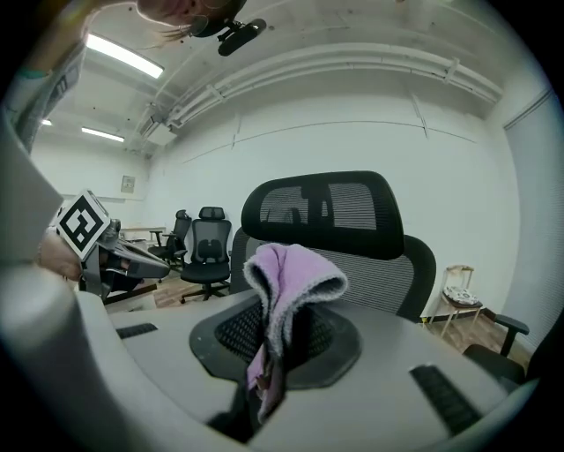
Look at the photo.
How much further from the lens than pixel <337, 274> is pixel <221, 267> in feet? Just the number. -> 4.4
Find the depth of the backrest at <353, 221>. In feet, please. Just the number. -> 0.8
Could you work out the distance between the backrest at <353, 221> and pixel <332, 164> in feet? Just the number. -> 4.0
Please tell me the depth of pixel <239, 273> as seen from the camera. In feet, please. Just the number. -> 1.3
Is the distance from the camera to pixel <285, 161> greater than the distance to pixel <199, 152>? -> no
